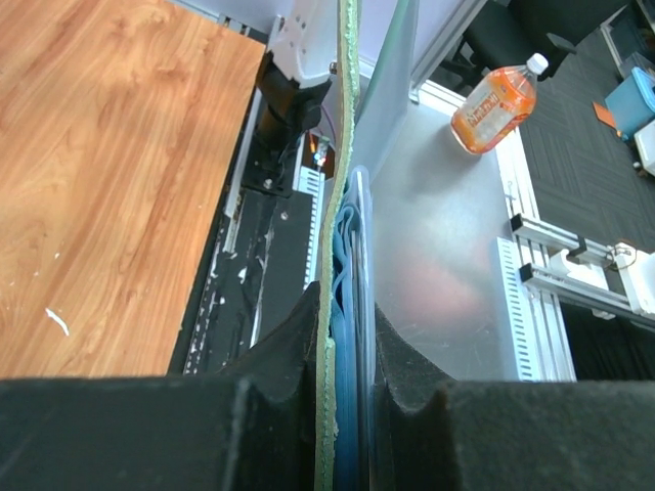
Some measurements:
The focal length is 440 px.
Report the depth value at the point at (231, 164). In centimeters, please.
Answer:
61.4cm
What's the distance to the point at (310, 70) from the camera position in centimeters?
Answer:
50.3cm
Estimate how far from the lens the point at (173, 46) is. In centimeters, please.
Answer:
67.6cm
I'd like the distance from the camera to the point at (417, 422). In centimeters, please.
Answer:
4.3cm
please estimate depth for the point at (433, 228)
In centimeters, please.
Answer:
72.1cm
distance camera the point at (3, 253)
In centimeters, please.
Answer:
44.5cm
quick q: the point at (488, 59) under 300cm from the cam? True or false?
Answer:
true
